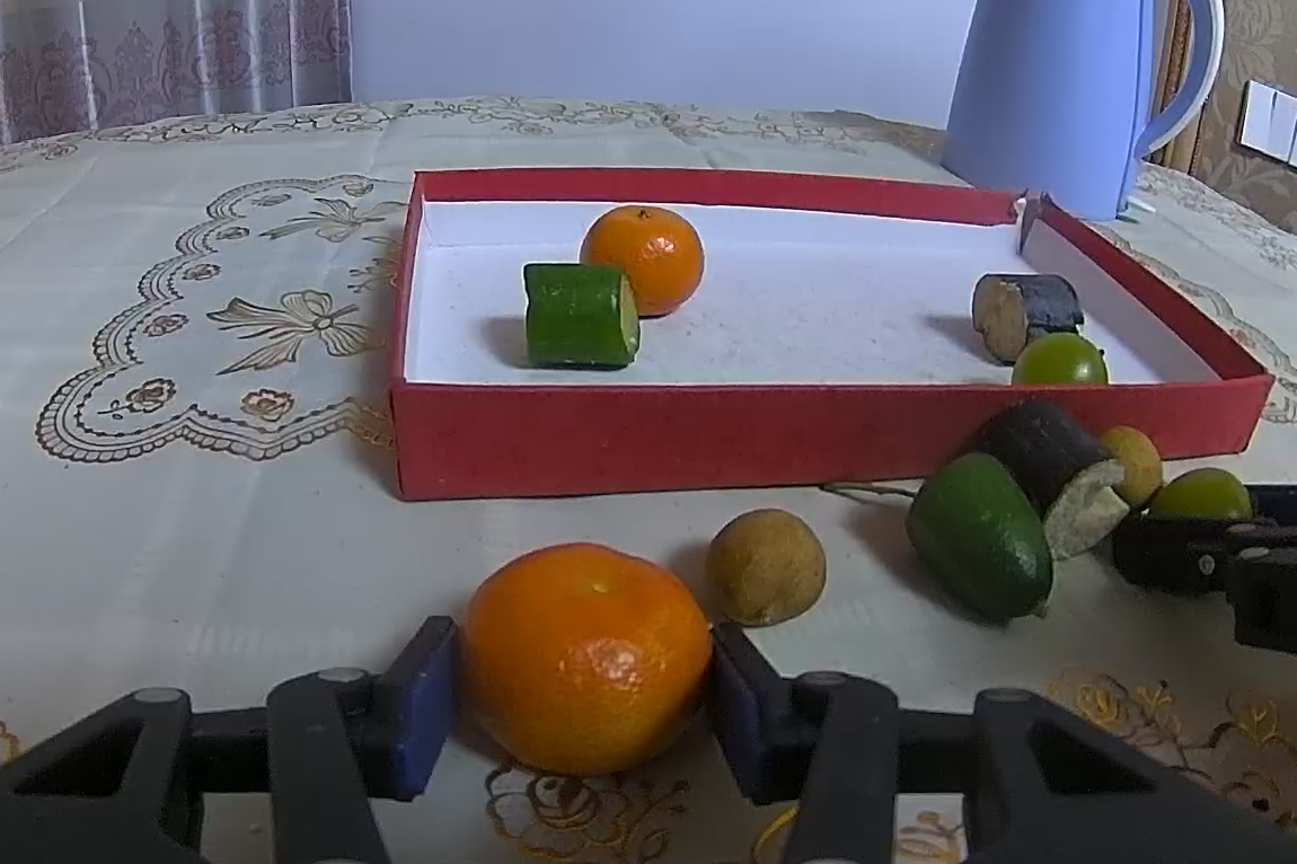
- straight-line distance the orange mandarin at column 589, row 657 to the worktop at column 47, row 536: 16 cm
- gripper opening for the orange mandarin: 4 cm
